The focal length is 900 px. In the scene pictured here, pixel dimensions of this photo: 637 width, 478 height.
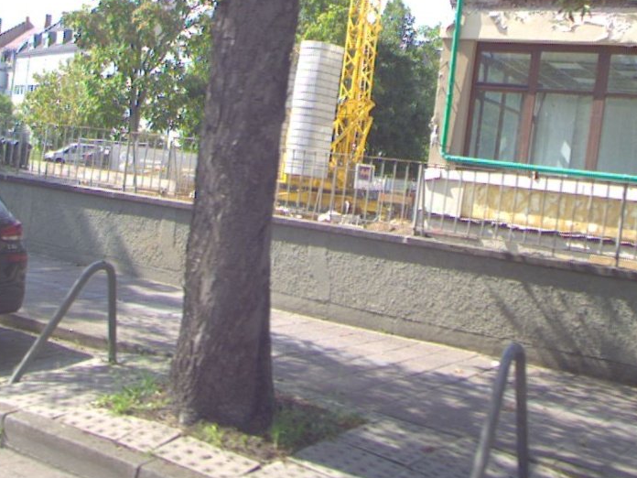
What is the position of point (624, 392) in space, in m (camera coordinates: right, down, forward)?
(2.62, 1.25, 7.92)

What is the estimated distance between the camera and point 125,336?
7.67m

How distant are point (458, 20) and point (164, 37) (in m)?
28.4

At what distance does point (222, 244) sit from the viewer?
4958 millimetres

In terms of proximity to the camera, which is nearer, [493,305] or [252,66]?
[252,66]

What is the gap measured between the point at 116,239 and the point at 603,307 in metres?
5.88

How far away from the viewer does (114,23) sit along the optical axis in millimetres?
46757

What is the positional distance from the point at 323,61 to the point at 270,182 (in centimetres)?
3026

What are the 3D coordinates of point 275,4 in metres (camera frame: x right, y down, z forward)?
(-0.24, -1.25, 4.93)

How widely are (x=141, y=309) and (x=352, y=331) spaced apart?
2157 mm

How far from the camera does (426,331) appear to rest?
905 centimetres

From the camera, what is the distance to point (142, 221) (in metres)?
10.9

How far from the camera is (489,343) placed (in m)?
8.74

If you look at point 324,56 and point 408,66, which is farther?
point 408,66

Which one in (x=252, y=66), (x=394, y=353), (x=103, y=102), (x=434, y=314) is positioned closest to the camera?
(x=252, y=66)

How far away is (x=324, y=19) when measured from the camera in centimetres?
3905

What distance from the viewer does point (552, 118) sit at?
23630mm

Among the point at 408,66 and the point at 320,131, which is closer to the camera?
the point at 320,131

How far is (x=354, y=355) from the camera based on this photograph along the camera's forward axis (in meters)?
8.14

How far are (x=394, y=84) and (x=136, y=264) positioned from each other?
45679 mm

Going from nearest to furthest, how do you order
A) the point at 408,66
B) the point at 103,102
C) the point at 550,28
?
1. the point at 550,28
2. the point at 103,102
3. the point at 408,66

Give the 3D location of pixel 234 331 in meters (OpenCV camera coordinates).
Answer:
(-0.47, 0.49, 5.01)

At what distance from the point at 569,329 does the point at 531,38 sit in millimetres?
10660
